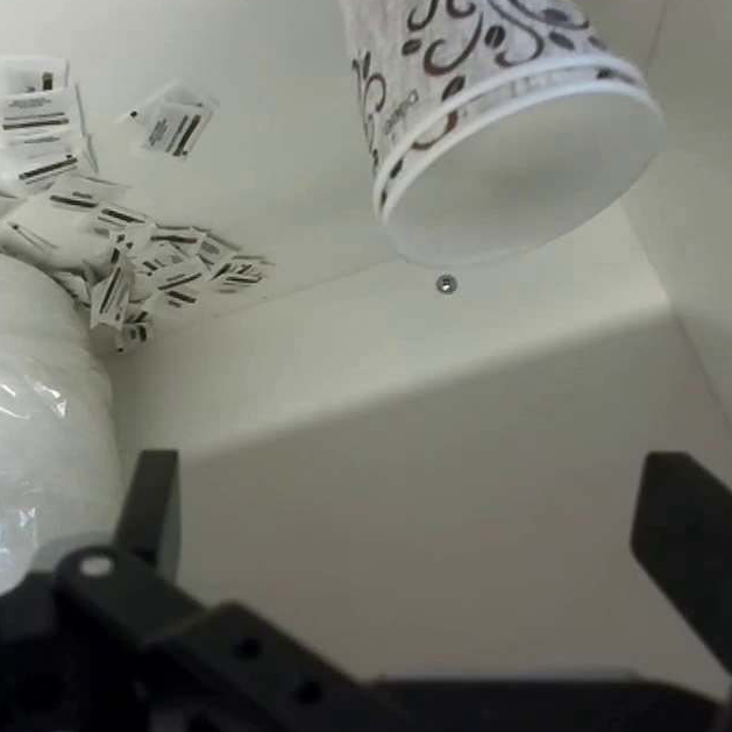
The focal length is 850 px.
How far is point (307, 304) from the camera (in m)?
0.556
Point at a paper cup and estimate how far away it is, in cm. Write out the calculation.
Location: (510, 114)
Edges: (363, 121), (641, 73)
Size in pixels = sqrt((641 - 363)^2 + (121 - 73)^2) = 282 px
True size ≈ 8.1 cm
Distance = focal length * true size / size in pixels = 850 * 8.1 / 282 = 24.4 cm
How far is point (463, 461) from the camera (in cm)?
50.7
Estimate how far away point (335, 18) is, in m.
0.351
